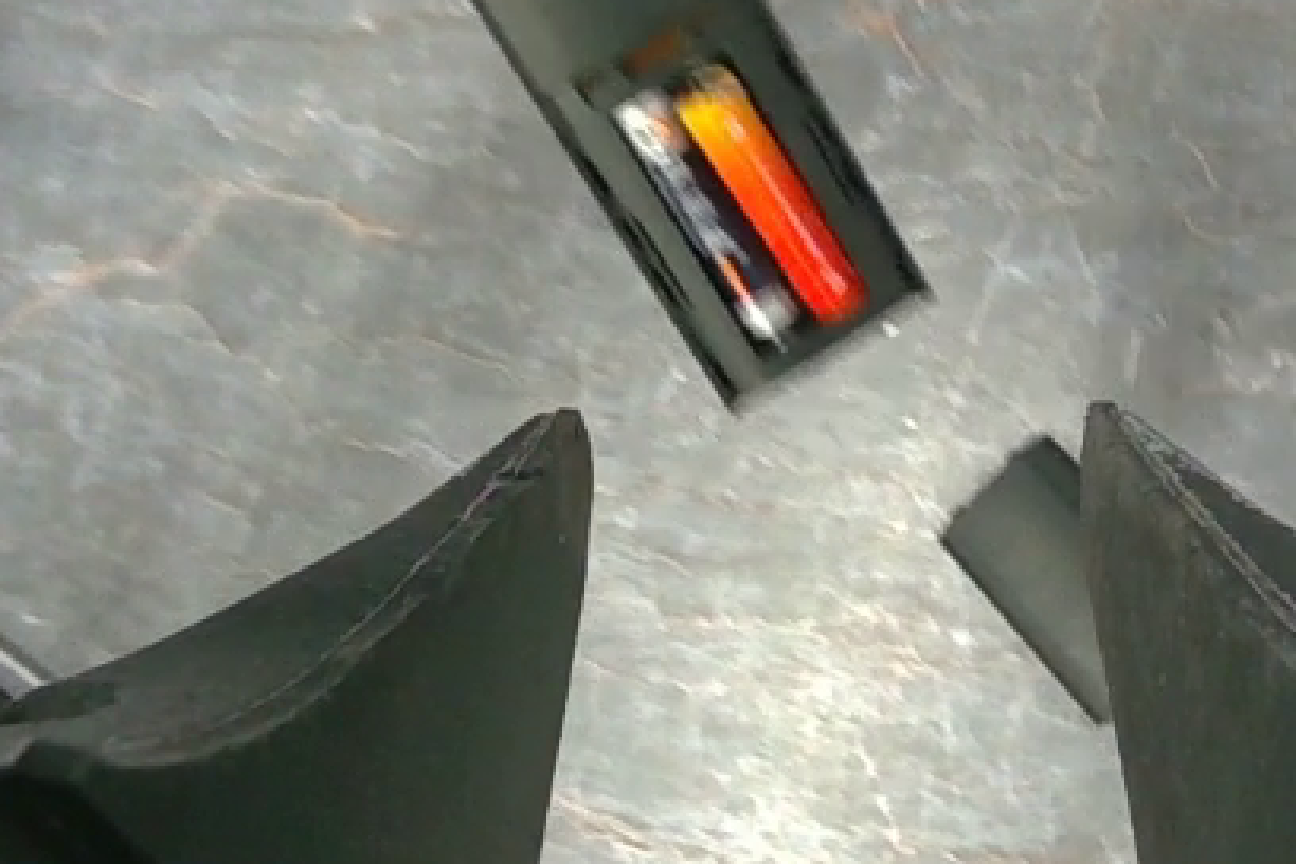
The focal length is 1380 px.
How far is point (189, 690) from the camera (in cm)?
7.5
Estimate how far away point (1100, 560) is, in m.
0.137
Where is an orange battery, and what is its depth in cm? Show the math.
Pixel: (716, 109)
Edges: (693, 77), (852, 315)
Size in pixels = sqrt((852 - 693)**2 + (315 - 77)**2) = 286 px
True size ~ 4.8 cm
Distance = focal length * true size / size in pixels = 1380 * 4.8 / 286 = 23.2 cm
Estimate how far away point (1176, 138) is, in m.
0.356
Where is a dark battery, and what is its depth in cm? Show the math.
Pixel: (706, 211)
Edges: (633, 95), (783, 334)
Size in pixels = sqrt((783 - 633)**2 + (334 - 95)**2) = 282 px
True size ~ 4.7 cm
Distance = focal length * true size / size in pixels = 1380 * 4.7 / 282 = 23.0 cm
